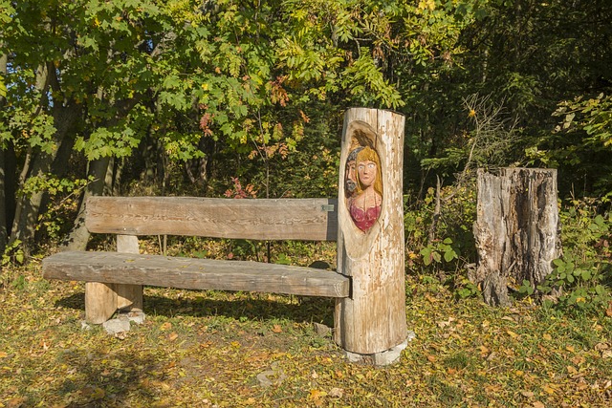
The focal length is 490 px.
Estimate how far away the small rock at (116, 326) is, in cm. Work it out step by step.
Opposite edges: (103, 328), (130, 323)
Real size ≈ 26.6 cm
Size in pixels = √((130 - 103)² + (328 - 323)²) = 27 px
Distance from the camera = focal length × real size / size in pixels = 490 × 26.6 / 27 = 482.7 cm
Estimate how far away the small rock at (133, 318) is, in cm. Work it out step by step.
Opposite edges: (117, 316), (145, 316)
Real size ≈ 28.3 cm
Size in pixels = 145 - 117 = 28 px
Distance from the camera = focal length × real size / size in pixels = 490 × 28.3 / 28 = 495.2 cm
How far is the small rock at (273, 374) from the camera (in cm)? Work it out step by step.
Opposite edges: (259, 383), (283, 369)
Real size ≈ 22.1 cm
Size in pixels = √((283 - 259)² + (383 - 369)²) = 28 px
Distance from the camera = focal length × real size / size in pixels = 490 × 22.1 / 28 = 386.8 cm
